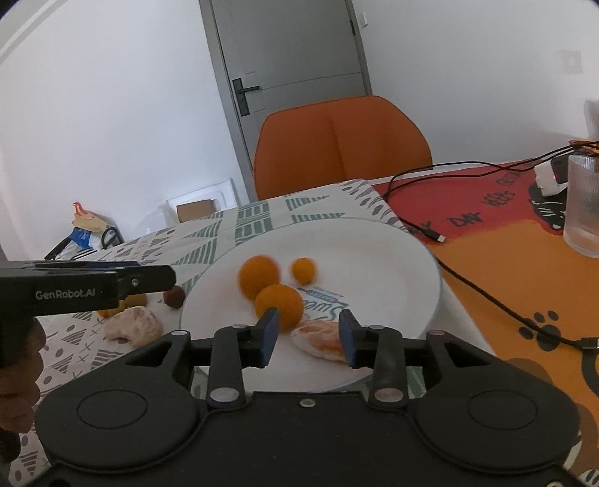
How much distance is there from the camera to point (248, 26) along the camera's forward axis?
121.2 cm

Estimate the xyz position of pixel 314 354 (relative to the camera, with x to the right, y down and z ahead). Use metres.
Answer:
(0.005, 0.071, 0.176)

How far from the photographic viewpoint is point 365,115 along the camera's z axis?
2.317 feet

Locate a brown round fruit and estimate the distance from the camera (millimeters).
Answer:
(174,298), 271 millimeters

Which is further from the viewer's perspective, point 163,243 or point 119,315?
point 163,243

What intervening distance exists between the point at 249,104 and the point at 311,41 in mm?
534

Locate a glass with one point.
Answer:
(582, 210)

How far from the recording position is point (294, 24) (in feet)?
4.074

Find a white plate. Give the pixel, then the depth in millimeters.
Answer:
[393, 262], 230 millimeters

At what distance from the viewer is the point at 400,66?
3.422ft

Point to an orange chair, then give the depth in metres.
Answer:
[341,146], 0.733 metres

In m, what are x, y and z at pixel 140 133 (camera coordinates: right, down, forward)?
(-1.038, -0.713, 1.413)

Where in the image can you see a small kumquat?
(303, 271)

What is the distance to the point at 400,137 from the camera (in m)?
0.680

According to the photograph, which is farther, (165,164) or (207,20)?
(165,164)

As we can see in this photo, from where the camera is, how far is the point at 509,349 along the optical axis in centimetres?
15.5

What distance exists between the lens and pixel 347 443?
0.043 m

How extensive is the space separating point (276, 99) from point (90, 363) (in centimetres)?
157.9

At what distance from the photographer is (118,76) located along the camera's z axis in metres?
1.205

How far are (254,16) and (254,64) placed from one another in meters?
0.325

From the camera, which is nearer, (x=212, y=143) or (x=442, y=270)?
(x=442, y=270)

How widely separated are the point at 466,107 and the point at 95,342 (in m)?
1.087
